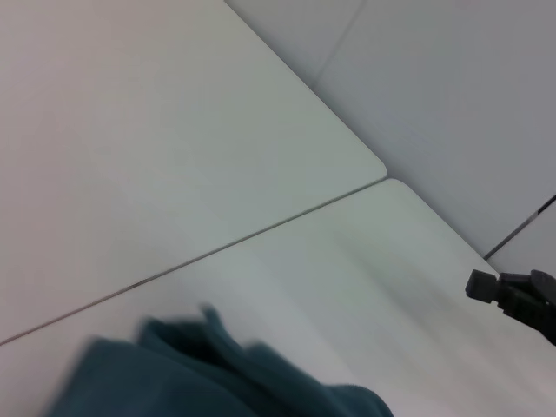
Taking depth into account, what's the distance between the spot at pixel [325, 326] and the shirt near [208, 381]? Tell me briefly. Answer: I'd say 154 mm.
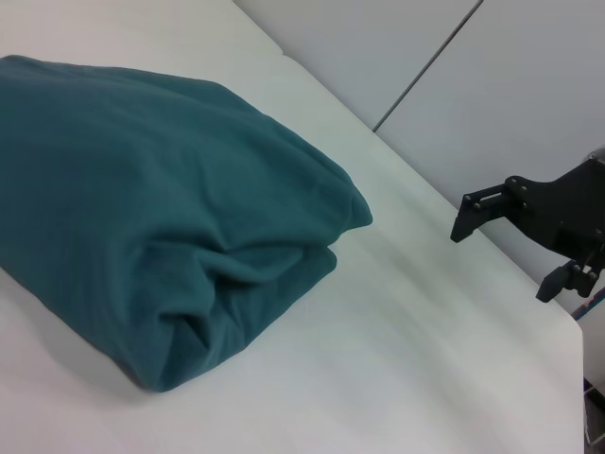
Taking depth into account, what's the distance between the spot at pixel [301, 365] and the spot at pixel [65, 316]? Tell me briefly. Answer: I'd say 142 mm.
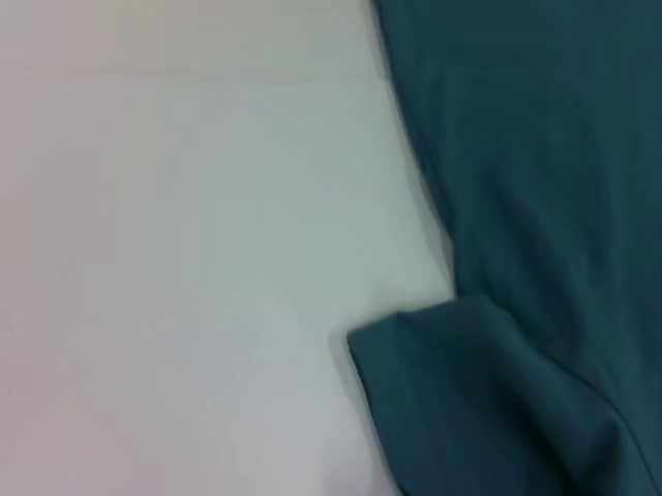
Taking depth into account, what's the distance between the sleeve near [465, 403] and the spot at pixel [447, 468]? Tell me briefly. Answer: I'd say 25 mm.
